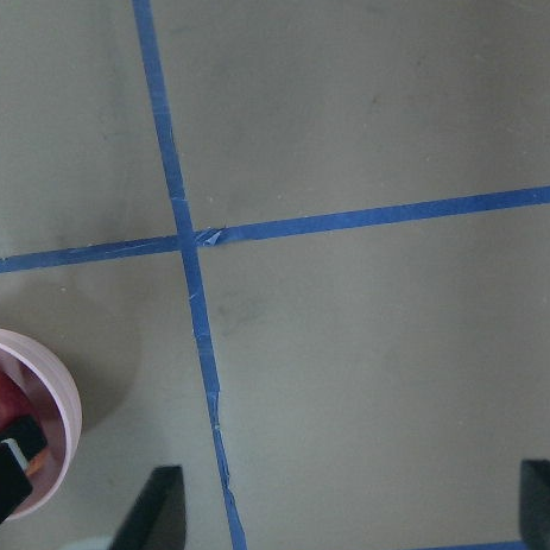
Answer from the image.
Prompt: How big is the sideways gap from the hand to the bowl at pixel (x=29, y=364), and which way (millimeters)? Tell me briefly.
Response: Estimate: 164 mm left.

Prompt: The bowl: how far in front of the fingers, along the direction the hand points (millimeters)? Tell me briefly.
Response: Approx. 136 mm.

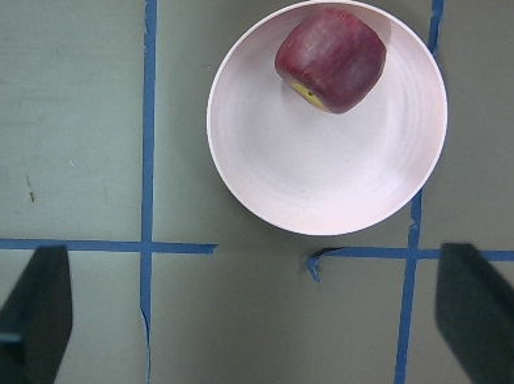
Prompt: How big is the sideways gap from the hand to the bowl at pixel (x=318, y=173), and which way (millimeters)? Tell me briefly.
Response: Estimate: 75 mm right.

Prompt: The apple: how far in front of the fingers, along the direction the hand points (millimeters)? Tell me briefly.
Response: Approx. 292 mm.

